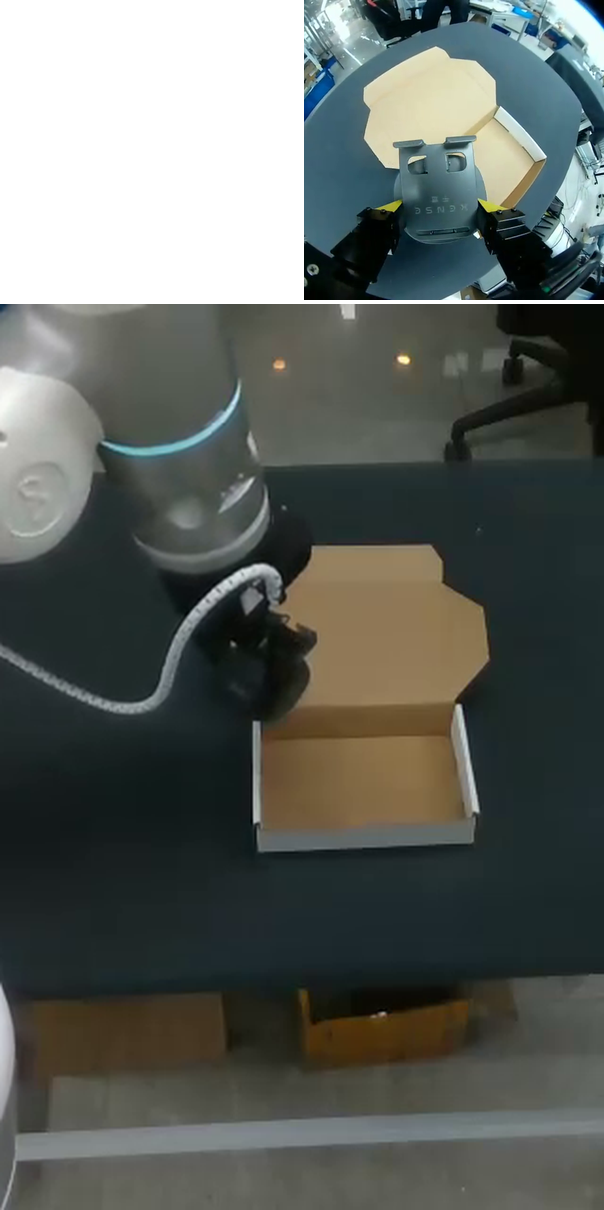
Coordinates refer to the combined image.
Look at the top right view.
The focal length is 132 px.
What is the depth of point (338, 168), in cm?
25.1
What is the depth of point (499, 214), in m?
0.07
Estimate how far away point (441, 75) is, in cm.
21.5
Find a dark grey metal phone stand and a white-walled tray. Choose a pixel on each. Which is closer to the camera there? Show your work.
Dark grey metal phone stand: at (438, 188), depth ≈ 10.1 cm
White-walled tray: at (520, 131), depth ≈ 22.7 cm
Compare the depths: 10.1 < 22.7
Closer: dark grey metal phone stand
